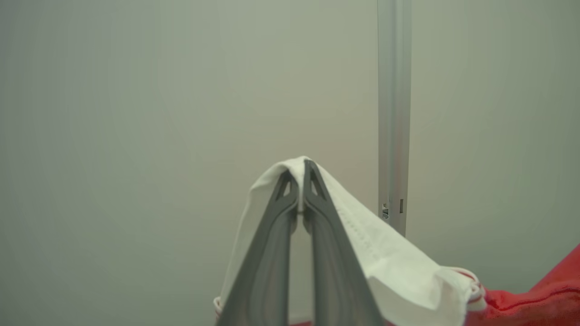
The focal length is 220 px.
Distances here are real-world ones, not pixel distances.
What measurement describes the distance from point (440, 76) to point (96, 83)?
653 mm

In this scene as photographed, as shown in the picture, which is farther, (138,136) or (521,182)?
(521,182)

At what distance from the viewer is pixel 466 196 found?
1.766 feet

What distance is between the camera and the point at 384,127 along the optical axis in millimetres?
464

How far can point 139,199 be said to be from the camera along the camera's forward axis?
1.243 ft

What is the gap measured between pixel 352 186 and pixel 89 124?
0.484m

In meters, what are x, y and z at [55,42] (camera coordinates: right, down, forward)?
(-0.367, -0.177, 0.319)

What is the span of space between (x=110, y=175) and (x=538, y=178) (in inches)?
40.18

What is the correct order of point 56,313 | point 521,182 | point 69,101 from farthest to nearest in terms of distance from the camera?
point 521,182, point 56,313, point 69,101

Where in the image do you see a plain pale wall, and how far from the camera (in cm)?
(135, 112), 35.8 cm

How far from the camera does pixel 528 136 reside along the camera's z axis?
1.805 feet

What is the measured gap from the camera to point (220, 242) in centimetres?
42.3

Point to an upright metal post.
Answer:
(394, 112)

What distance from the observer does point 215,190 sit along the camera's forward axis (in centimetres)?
40.5

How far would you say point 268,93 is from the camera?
403 mm

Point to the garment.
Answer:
[399,267]

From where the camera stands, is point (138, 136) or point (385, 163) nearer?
point (138, 136)

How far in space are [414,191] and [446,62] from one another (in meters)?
0.293

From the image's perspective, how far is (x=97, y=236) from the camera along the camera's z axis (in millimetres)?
372

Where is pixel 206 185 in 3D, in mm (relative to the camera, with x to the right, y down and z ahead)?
(-153, 54, 401)
